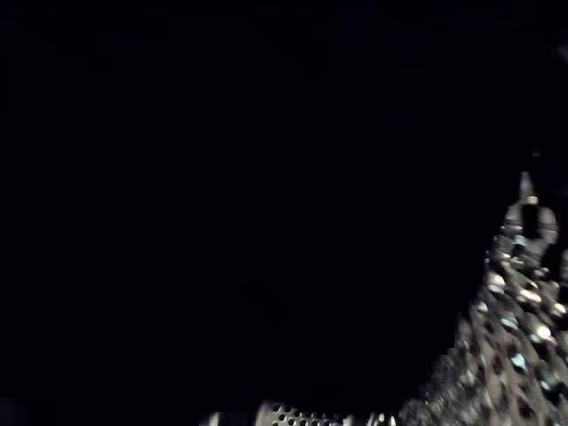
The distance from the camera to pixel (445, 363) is 8.0 centimetres.
